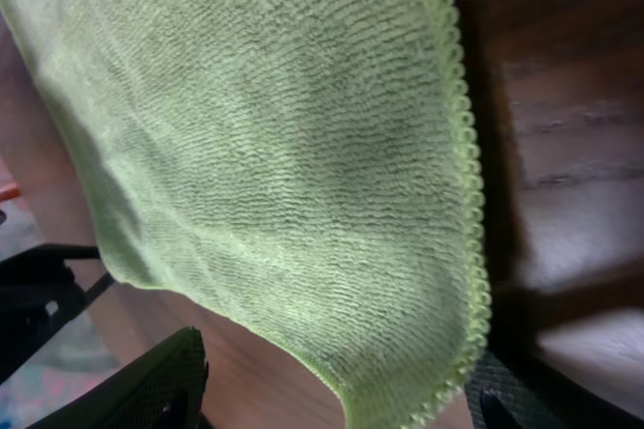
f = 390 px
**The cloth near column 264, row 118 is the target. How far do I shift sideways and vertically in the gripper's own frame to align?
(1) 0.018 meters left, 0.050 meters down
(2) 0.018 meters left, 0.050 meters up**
(2) 0.018 meters left, 0.050 meters up

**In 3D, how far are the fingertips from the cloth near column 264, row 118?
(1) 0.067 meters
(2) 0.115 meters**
(1) 0.067 meters

